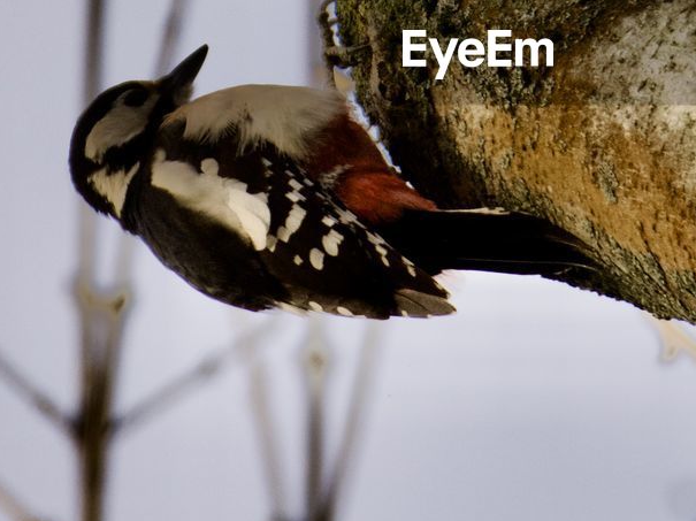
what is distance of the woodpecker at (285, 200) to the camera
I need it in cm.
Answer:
Judging by eye, the woodpecker at (285, 200) is 84.8 cm from the camera.
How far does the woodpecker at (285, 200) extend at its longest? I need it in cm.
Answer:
The longest measurement of the woodpecker at (285, 200) is around 24.6 cm.
